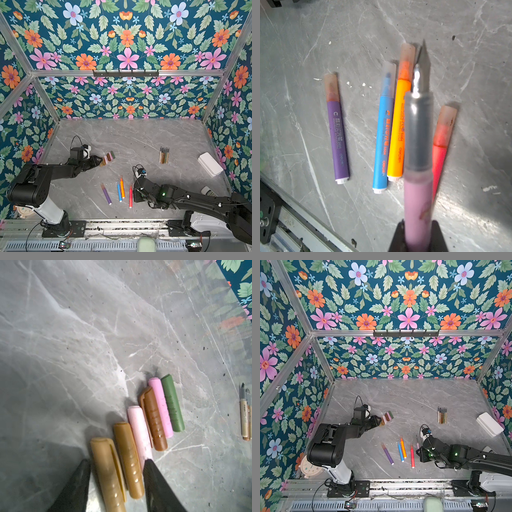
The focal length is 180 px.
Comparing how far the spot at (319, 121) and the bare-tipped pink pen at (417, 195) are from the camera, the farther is the spot at (319, 121).
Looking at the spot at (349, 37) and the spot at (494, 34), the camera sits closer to the spot at (494, 34).
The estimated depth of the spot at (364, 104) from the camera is 0.23 m.
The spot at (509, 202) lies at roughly 0.13 m from the camera.
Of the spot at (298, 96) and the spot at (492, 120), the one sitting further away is the spot at (298, 96).
